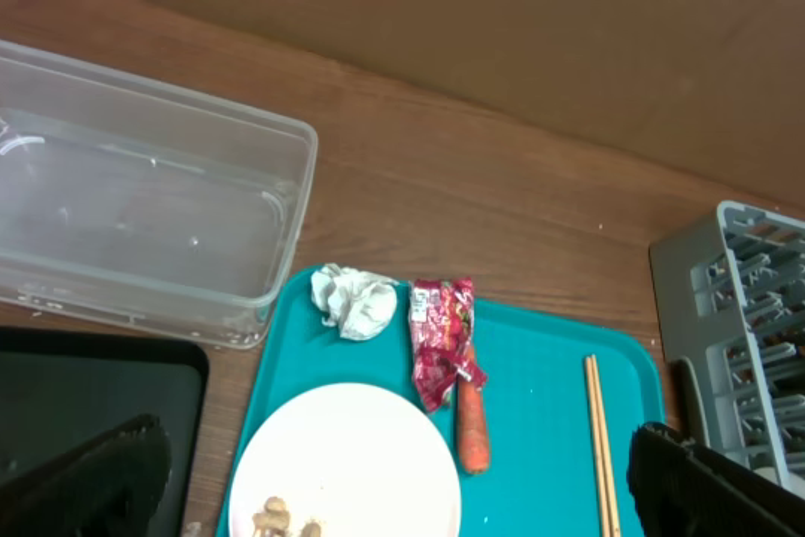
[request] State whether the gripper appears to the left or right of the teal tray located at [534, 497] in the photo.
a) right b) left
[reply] b
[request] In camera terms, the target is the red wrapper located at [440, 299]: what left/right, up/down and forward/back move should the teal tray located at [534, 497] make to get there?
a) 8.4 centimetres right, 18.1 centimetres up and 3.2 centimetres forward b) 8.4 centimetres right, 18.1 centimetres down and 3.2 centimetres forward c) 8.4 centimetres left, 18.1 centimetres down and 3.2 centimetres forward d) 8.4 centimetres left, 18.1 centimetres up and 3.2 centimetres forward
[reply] d
